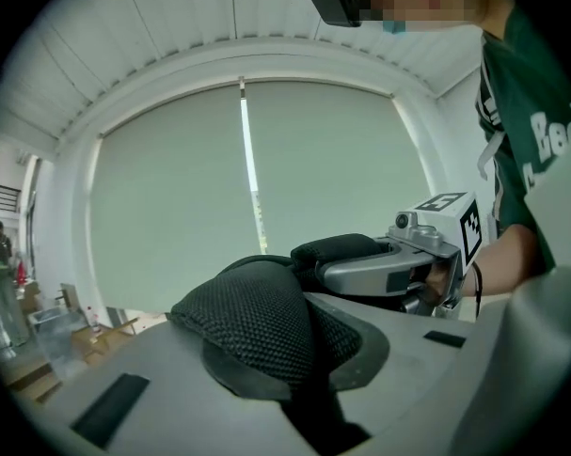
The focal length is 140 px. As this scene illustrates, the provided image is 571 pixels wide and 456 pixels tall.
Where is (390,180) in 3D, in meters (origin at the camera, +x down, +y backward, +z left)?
(-0.443, -1.108, -0.995)

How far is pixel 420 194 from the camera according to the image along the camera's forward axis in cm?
115.8

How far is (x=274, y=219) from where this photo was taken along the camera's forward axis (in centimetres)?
96.4

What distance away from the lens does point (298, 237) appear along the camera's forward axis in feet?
3.181

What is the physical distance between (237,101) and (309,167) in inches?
37.25

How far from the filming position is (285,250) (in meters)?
0.952

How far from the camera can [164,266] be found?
0.877 meters

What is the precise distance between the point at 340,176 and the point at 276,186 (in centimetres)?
51.8

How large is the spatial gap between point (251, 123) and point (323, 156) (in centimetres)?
65.3

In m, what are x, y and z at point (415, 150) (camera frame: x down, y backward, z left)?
(-0.949, -1.216, -1.594)

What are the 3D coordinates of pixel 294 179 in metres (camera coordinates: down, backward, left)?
(-0.358, -1.000, -0.067)

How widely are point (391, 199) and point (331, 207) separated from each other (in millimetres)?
640

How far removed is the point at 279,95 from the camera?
1048 mm

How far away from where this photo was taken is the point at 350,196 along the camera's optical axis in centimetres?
103.7

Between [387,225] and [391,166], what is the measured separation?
0.617 m

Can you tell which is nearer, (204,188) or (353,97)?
(204,188)

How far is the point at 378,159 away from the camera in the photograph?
1112 millimetres

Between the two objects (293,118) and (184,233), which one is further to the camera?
(293,118)

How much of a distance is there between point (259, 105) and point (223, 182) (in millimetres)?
791

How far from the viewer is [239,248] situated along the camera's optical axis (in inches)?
36.67

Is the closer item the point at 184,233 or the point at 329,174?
the point at 184,233
